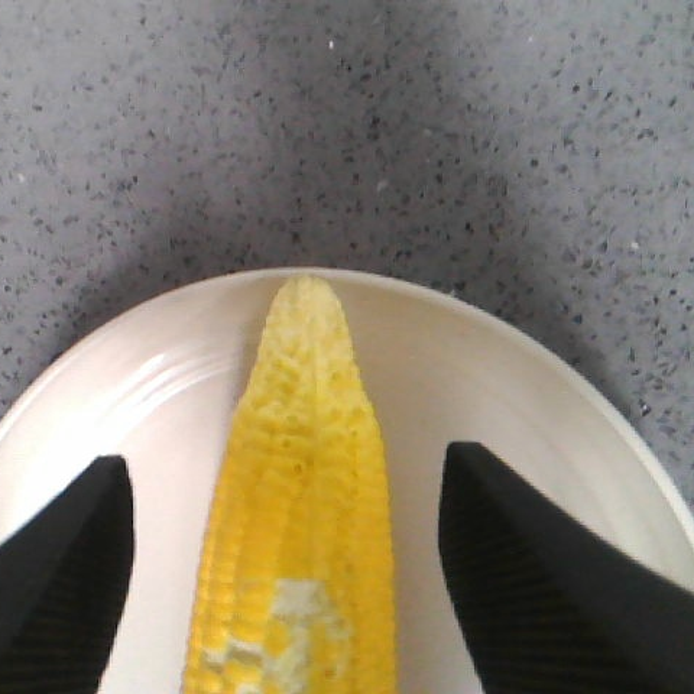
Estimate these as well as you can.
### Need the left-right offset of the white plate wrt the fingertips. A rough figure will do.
left: 4cm

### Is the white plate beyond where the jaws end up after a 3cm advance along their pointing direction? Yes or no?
yes

